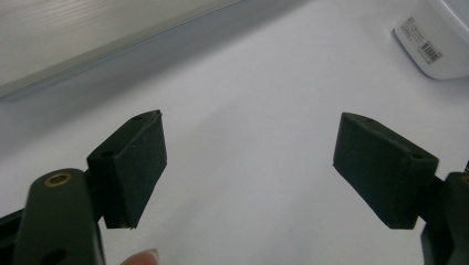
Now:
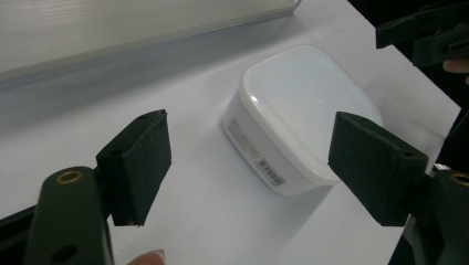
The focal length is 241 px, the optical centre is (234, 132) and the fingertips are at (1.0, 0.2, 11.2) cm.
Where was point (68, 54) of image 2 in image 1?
[78, 53]
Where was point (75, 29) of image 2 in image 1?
[83, 26]
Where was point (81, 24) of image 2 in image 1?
[87, 21]
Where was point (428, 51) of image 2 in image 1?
out of view
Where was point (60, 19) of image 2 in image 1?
[67, 18]
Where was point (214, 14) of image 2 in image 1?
out of view
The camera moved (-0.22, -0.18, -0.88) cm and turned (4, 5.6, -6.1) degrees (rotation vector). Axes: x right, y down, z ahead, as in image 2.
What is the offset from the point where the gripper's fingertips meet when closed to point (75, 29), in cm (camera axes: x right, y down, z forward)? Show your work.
Match in image 1: (83, 26)
Lens distortion: small
With the camera's turn undone = (83, 26) rotated by (-4, -5.6, 6.1) degrees = (66, 22)
Parallax in x = 66 − 75 = -9 px, too small to triangulate
Depth ≈ 20.9 cm
Right of the camera ≈ -13.9 cm
Down from the camera ≈ -9.1 cm
From the fingertips = (right, down, depth) − fingertips = (-13.9, -9.1, 20.9) − (1.0, 0.2, 11.2) = (-14.9, -9.3, 9.7) cm
Between the fingers? no
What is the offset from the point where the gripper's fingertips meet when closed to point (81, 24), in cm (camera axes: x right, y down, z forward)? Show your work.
Match in image 1: (87, 21)
Lens distortion: small, but the parallax is too slight for a reliable depth
Depth ≈ 21.4 cm
Right of the camera ≈ -13.8 cm
Down from the camera ≈ -9.7 cm
From the fingertips = (right, down, depth) − fingertips = (-13.8, -9.7, 21.4) − (1.0, 0.2, 11.2) = (-14.8, -9.9, 10.2) cm
Between the fingers? no
